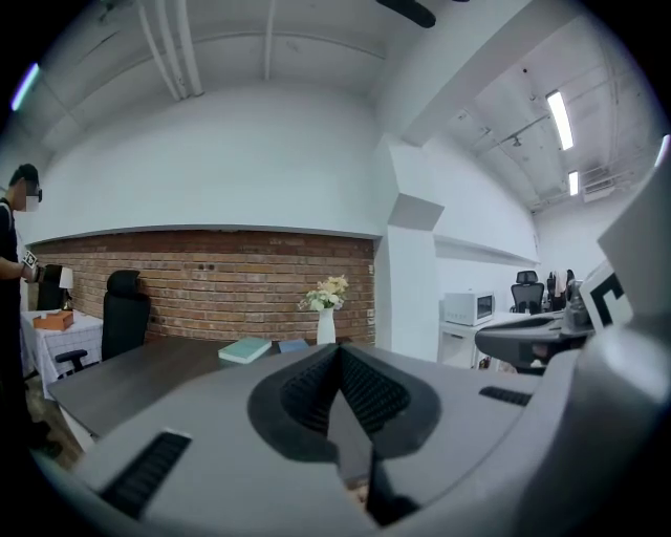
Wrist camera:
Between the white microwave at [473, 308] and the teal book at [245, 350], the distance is 1.387 m.
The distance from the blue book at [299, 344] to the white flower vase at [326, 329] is 0.204 m.
